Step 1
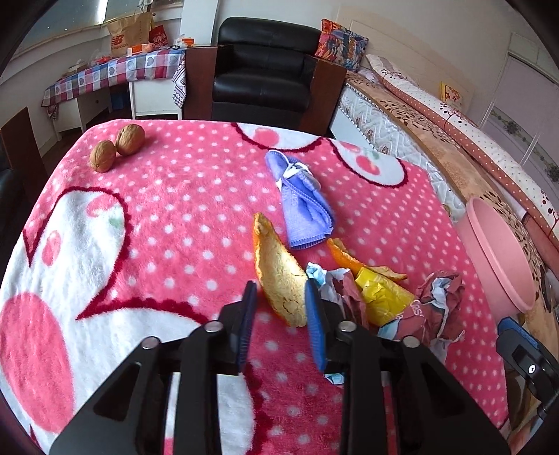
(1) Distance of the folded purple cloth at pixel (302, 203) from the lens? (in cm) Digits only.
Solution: 16.2
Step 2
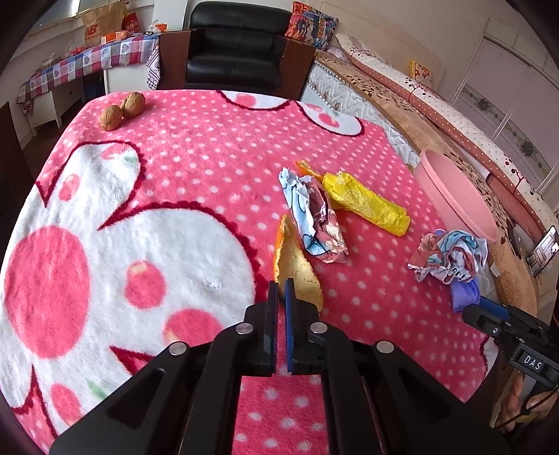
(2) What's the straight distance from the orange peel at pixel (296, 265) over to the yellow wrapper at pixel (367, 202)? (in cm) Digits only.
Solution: 8.7
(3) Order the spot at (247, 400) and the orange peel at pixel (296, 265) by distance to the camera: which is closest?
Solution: spot at (247, 400)
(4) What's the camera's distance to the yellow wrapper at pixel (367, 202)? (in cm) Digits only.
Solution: 17.6
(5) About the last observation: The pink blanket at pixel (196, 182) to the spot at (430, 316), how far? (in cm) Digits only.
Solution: 24.3
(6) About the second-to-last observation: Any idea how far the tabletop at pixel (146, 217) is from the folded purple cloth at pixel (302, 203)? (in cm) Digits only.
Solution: 12.3
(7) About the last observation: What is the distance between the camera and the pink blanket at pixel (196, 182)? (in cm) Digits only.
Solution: 17.1
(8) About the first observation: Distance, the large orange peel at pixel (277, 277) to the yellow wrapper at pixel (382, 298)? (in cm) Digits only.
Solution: 6.6
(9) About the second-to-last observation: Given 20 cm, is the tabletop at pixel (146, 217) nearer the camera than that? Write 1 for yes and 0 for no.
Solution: 1
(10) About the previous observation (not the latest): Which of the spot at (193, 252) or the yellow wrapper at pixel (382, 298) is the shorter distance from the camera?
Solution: yellow wrapper at pixel (382, 298)
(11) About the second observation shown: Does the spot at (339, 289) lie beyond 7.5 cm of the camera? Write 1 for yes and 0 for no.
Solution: 1
